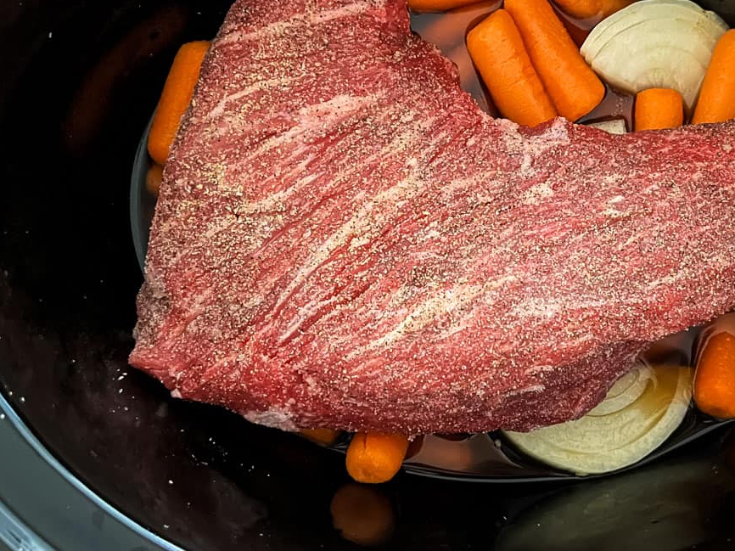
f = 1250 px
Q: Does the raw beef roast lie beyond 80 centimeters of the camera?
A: No.
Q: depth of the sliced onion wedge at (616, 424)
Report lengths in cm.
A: 48.3 centimeters.
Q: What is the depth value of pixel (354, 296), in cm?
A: 42.7 centimeters.
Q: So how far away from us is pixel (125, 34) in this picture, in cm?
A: 47.5 centimeters.
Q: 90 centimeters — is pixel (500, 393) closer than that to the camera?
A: Yes.
